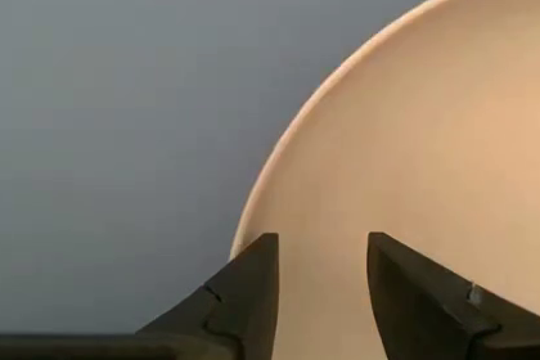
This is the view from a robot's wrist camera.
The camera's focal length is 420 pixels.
Work out how far left or right the cream plate near column 485, row 136 is from the claw. (Unit: centimeters) A rough figure will do. Reply in plain English. -> The lateral shift required before the jaws line up with the cream plate near column 485, row 136 is 5 centimeters right.
In the approach direction, what's the distance between the fingertips and the cream plate near column 485, row 136, in centimeters? A rough figure will do. Reply in plain English. -> Counting only the direction the gripper points, the cream plate near column 485, row 136 is ahead of the jaw tips by 2 centimeters.
Looking at the wrist feed, should the fingers be moved up or down to point at the cream plate near column 485, row 136? Reply in plain English. -> To point right at the cream plate near column 485, row 136, the image-frame shift for the gripper is up.
